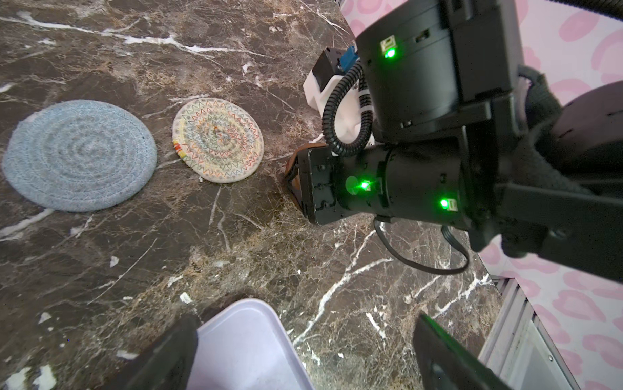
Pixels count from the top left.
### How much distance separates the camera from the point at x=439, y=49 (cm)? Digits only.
10.9

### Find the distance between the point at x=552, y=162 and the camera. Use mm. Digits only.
96

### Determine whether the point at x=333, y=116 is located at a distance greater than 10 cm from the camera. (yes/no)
yes

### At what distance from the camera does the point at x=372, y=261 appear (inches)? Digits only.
13.0

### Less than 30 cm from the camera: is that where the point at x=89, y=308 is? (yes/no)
yes

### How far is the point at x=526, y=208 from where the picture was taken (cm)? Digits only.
9.3

